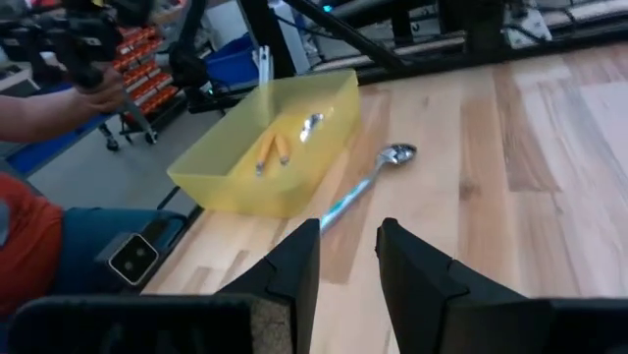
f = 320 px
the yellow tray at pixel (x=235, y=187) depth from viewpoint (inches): 14.1
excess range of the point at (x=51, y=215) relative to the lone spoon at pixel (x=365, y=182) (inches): 13.0
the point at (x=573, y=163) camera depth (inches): 11.7
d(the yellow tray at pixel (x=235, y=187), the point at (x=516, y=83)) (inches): 15.8
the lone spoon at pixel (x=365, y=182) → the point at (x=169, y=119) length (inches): 145.9
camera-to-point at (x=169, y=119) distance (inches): 140.6
